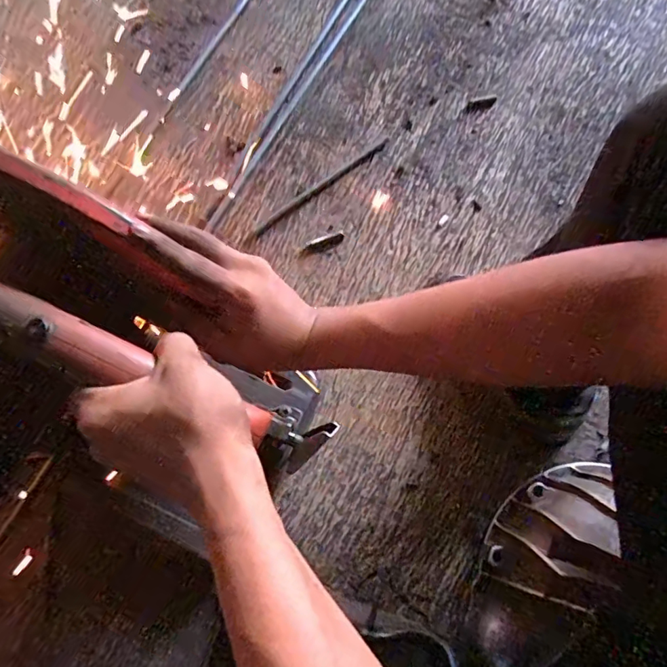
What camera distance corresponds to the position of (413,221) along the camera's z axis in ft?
2.550

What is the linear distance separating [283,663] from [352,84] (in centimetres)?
85.9

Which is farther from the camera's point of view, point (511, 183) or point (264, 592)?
point (511, 183)

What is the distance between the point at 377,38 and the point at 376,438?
711 millimetres

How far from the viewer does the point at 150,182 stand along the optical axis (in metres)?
0.770

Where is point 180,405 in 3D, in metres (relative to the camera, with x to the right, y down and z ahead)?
(-0.080, 0.038, 0.259)

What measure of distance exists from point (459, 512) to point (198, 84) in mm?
802

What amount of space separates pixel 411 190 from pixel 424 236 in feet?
0.273

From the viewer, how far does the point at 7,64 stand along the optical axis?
842 mm

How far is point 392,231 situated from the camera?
77.1cm

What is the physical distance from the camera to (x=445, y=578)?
635 mm

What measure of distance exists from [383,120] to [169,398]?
717 mm

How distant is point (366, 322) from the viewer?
1.159 feet

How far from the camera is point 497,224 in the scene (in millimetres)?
786

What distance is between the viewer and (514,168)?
0.820 m

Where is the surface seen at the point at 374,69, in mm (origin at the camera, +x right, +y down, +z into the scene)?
(72, -462, 860)

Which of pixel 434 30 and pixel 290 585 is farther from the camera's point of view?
pixel 434 30

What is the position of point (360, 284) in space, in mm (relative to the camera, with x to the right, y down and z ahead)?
(41, -75, 747)

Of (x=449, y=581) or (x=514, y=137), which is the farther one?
(x=514, y=137)

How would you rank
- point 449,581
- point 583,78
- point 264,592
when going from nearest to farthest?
point 264,592 → point 449,581 → point 583,78

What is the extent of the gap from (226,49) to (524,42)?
0.537 meters

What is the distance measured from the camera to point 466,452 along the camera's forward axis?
685 mm

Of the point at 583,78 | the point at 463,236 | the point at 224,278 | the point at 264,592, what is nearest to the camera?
the point at 264,592
